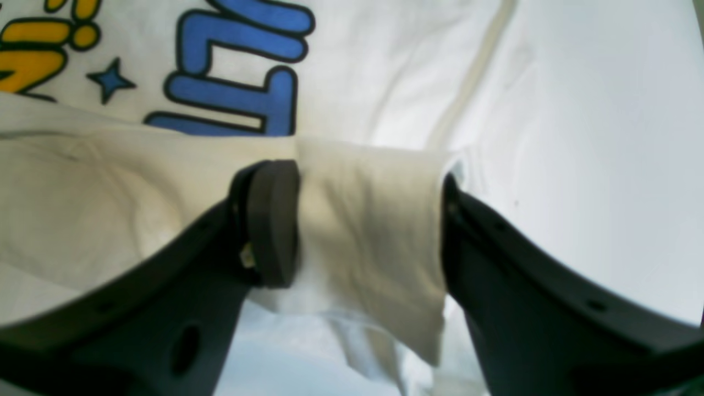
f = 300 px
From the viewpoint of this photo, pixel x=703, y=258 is 17.3 cm away.
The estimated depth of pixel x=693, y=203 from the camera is 17.5 cm.
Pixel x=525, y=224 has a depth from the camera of 16.6 cm.
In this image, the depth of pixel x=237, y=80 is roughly 16.6 cm.
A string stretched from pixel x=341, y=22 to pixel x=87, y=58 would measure 14.1 cm.
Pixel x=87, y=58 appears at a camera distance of 16.2 cm.
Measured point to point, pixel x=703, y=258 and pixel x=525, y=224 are 11.2 cm apart.
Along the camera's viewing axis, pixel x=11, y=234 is 15.0 cm out.
